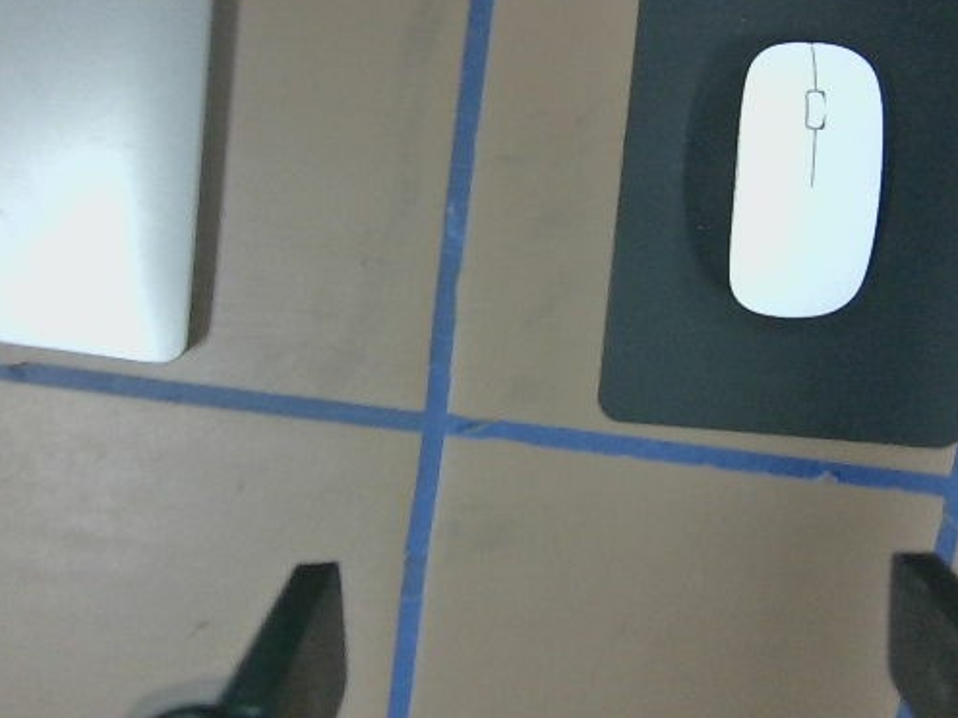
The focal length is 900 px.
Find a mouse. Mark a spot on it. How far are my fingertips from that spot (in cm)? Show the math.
Where the fingertips would meet: pixel (610, 577), depth ≈ 16.0 cm
Mouse: pixel (808, 167), depth ≈ 35.7 cm
Forward = object depth − fingertip depth = 35.7 − 16.0 = 19.7 cm
Right of the fingertips ≈ 9.3 cm
Down from the fingertips ≈ -9.2 cm
Total distance = √(forward² + right² + down²) = √(19.7² + 9.3² + (-9.2)²) = 23.6 cm
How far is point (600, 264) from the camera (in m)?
0.386
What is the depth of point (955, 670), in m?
0.121
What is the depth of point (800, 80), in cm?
35.7
